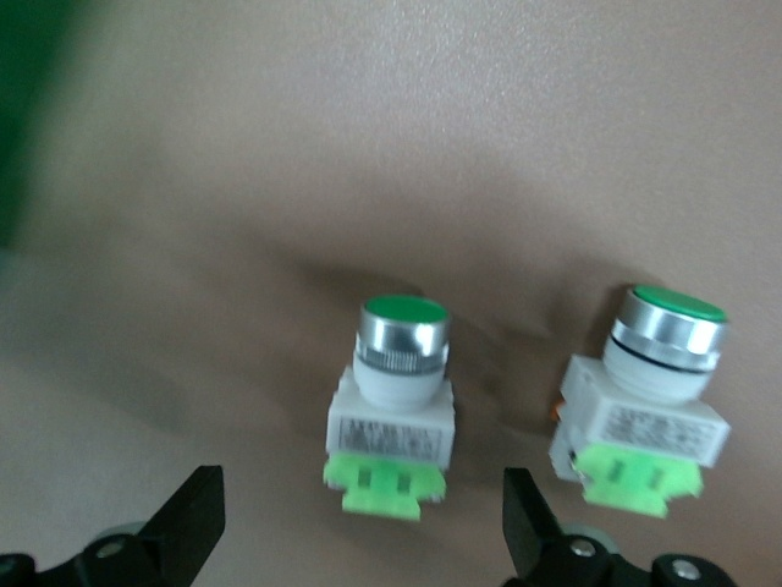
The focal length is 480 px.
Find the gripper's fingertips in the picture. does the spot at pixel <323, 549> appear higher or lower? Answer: lower
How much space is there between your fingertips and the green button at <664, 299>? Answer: around 11.1cm
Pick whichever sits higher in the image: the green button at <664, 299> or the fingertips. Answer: the green button at <664, 299>
